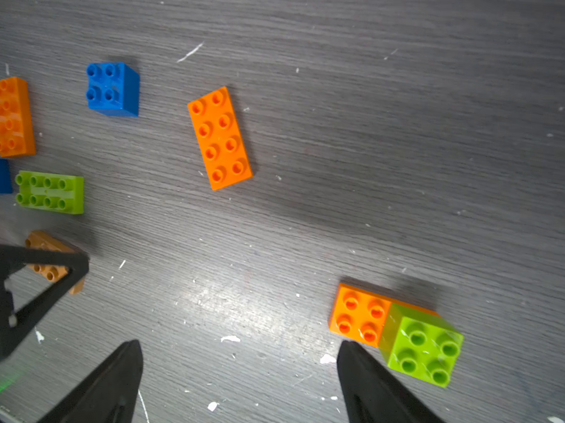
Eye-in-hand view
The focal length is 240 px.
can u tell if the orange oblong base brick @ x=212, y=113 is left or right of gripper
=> My answer: left.
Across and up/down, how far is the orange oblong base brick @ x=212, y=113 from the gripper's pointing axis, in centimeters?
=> Go 2.7 centimeters to the left and 7.2 centimeters up.
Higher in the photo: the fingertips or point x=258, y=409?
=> In the photo, the fingertips appear higher than point x=258, y=409.
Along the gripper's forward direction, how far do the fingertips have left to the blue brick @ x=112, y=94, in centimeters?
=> Roughly 13.1 centimeters ahead of the tips.
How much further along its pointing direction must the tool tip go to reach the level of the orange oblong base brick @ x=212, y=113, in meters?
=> Around 0.123 meters forward.
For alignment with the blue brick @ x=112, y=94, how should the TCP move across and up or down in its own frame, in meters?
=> The sideways and vertical offset from the gripper's axis to the blue brick @ x=112, y=94 is 0.100 meters to the left and 0.083 meters up.
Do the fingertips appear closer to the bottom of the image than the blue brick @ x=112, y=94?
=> Yes.
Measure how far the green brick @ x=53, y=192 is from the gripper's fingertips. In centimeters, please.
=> approx 22.5 centimeters
